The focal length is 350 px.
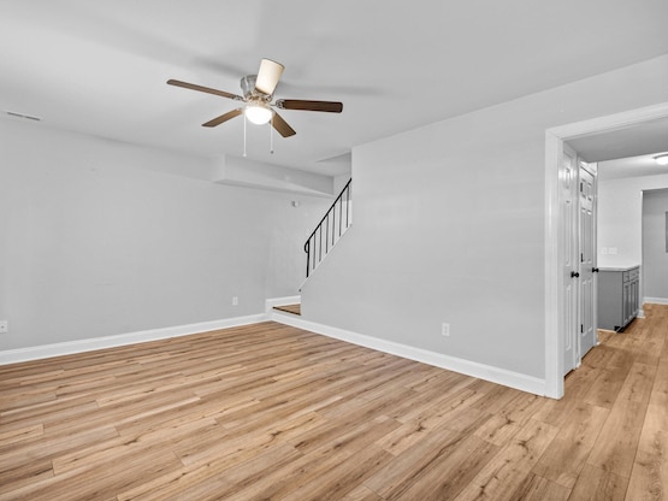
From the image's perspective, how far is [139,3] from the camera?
198 cm

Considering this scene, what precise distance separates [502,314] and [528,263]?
1.81 feet

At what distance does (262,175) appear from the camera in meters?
5.58

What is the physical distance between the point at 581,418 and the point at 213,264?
482cm

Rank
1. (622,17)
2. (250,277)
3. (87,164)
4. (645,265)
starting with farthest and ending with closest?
(645,265) > (250,277) > (87,164) > (622,17)

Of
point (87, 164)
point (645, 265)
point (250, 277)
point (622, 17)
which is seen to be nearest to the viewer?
point (622, 17)

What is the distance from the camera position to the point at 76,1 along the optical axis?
6.46ft

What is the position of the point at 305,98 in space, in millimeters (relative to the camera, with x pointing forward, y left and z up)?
(3225, 273, 1407)

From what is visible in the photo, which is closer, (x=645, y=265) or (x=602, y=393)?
(x=602, y=393)

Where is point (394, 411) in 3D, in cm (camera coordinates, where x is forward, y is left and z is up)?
(274, -47, -128)

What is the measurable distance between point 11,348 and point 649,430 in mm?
5959

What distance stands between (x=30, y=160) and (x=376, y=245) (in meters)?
4.18

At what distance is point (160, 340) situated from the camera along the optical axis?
4.77 m

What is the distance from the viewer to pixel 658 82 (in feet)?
8.47

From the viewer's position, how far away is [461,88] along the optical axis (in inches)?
120

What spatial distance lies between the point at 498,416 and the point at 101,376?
3.69 meters

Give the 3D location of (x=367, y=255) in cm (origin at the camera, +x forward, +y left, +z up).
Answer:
(460, -44, -8)

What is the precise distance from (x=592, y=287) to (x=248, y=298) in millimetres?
4953

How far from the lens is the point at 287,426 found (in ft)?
8.12

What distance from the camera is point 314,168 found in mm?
6075

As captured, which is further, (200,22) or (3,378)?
(3,378)

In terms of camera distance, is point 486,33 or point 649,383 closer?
point 486,33

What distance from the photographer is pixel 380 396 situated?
3.01 meters
